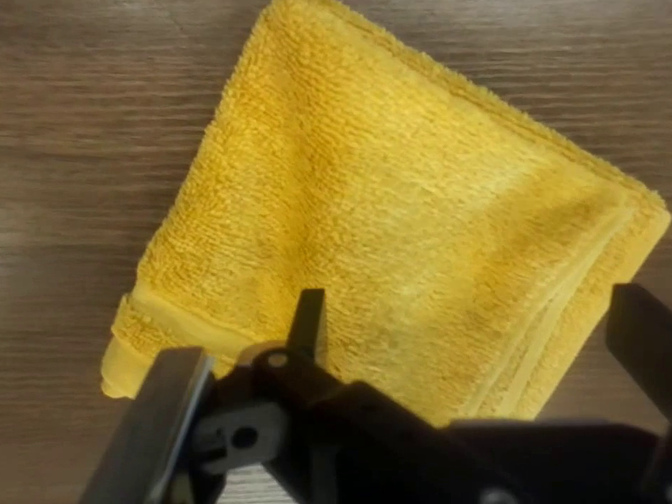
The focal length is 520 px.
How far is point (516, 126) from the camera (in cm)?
19.3
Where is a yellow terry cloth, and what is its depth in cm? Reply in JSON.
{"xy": [383, 190], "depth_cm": 19.4}
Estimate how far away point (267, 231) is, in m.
0.201
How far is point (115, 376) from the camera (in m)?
0.209
